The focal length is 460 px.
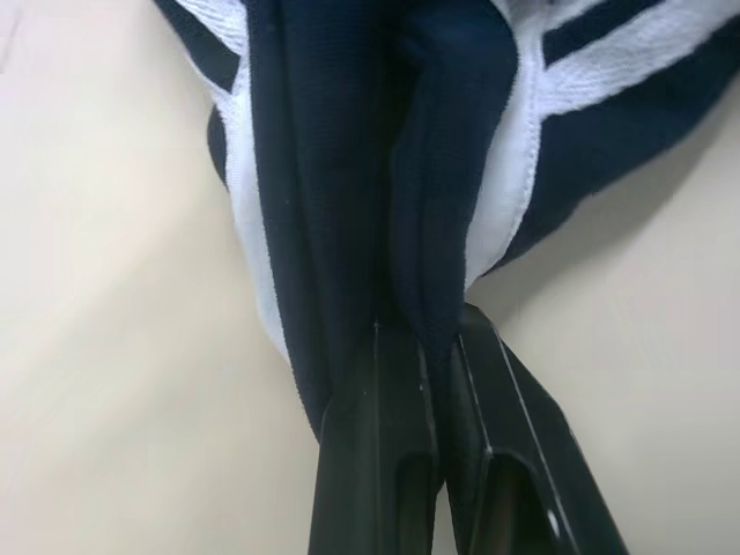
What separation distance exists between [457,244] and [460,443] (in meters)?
0.032

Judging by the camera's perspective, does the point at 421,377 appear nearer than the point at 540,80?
Yes

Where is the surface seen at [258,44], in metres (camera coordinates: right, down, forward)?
(-0.018, -0.039, 0.075)

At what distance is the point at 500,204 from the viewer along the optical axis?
8.9 centimetres

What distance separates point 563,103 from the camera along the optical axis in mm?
91

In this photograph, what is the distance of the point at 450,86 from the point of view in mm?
76

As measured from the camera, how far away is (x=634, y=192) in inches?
3.82

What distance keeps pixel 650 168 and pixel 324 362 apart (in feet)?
0.262

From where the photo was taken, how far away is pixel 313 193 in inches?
2.94

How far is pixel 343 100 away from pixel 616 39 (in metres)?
0.059

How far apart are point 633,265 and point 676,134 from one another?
1.11 inches

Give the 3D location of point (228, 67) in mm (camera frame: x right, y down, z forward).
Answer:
(-33, -49, 105)

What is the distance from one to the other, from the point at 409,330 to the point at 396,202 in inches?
0.83

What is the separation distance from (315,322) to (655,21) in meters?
0.089

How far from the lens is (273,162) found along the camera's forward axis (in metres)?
0.077

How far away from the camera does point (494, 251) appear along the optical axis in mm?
94

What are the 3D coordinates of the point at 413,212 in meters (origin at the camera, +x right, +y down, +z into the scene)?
(0.007, -0.011, 0.075)

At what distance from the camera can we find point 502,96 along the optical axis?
0.273ft

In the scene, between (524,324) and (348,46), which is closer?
(348,46)

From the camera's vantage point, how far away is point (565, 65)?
0.294 ft
